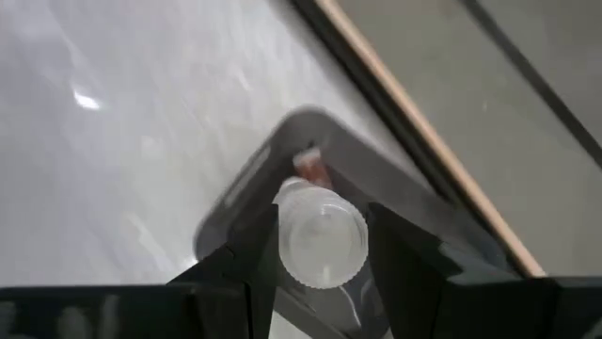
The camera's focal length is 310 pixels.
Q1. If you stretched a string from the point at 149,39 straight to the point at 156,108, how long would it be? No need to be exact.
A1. 0.07 m

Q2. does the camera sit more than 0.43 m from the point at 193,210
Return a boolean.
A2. False

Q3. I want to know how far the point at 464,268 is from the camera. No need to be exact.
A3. 0.06 m

